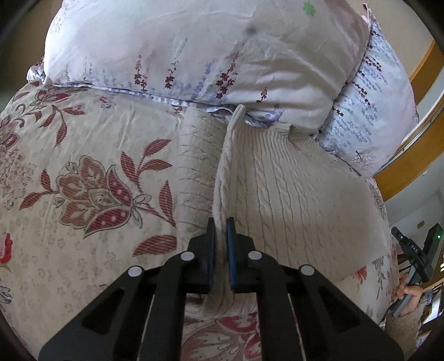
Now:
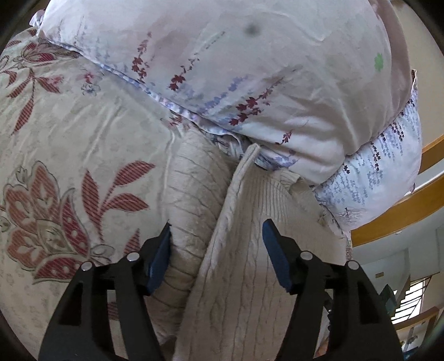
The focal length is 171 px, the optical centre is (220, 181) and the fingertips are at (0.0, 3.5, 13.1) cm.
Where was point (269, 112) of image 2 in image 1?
[240, 79]
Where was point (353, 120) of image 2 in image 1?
[315, 63]
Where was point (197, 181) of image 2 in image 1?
[198, 137]
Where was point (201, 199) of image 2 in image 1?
[202, 148]
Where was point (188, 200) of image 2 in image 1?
[192, 150]
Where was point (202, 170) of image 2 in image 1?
[200, 130]
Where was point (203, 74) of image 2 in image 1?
[184, 70]
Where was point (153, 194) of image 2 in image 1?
[173, 157]
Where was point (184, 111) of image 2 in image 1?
[182, 102]
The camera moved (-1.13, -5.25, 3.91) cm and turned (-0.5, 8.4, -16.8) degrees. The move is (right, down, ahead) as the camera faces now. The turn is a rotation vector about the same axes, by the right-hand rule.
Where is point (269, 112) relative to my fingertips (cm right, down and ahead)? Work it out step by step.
Match in image 1: (240, 79)
Lens distortion: too large to triangulate
Depth by eye ≈ 14.1 cm
Right of the camera ≈ 4.4 cm
Down from the camera ≈ -6.3 cm
Offset = (right, down, depth) - fingertips = (4.4, -6.3, 14.1) - (0.0, 3.5, 13.1) = (4.4, -9.8, 1.0) cm
Between the fingers? no
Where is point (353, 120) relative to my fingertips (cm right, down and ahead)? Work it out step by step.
Match in image 1: (315, 63)
Lens distortion: too large to triangulate
Depth by eye ≈ 14.8 cm
Right of the camera ≈ 15.8 cm
Down from the camera ≈ -7.3 cm
Offset = (right, down, depth) - fingertips = (15.8, -7.3, 14.8) - (0.0, 3.5, 13.1) = (15.8, -10.8, 1.7) cm
Between the fingers? no
